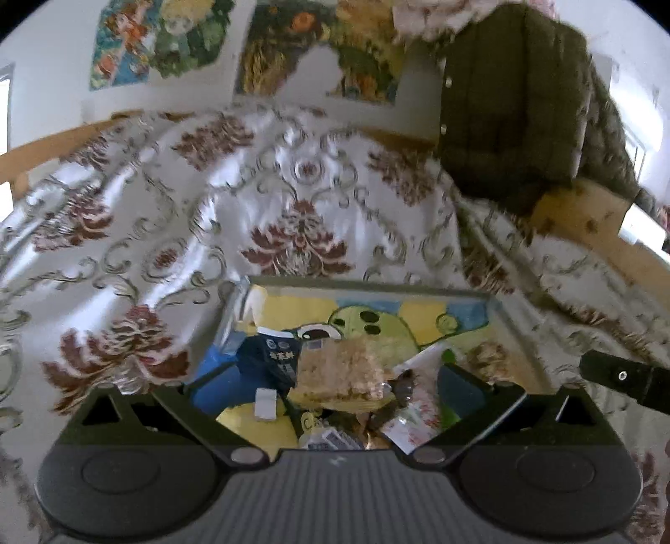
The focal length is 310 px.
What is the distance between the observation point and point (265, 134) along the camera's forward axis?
54.8cm

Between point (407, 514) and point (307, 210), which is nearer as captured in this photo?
point (407, 514)

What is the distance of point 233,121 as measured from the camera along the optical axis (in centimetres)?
55.1

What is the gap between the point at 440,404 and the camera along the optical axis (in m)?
0.28

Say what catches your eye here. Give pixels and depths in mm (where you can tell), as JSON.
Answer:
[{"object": "shallow tray", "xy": [367, 287], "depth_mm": 416}, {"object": "puffed rice cake pack", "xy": [341, 372]}, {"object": "floral bedspread", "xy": [293, 201], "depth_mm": 505}, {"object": "dark green quilted jacket", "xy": [515, 114], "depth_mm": 563}, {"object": "dark blue packet", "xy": [275, 356], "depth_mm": 313}]

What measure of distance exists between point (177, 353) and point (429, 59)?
1.14 metres

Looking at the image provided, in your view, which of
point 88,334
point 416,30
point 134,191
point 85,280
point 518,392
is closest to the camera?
point 518,392

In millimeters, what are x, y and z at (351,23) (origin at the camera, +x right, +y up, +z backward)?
(37, 865, -730)

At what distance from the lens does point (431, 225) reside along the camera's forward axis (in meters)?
0.57

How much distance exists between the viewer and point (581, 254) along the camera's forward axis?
0.44m

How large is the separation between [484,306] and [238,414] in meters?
0.36

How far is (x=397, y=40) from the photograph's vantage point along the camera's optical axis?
0.75 metres

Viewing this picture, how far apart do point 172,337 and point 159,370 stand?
0.138ft

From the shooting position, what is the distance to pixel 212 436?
0.06 m

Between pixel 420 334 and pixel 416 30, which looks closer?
pixel 420 334

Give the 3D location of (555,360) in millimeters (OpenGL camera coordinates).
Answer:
(294, -97, -343)

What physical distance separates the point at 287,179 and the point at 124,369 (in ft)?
1.33

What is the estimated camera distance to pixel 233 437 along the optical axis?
65 mm
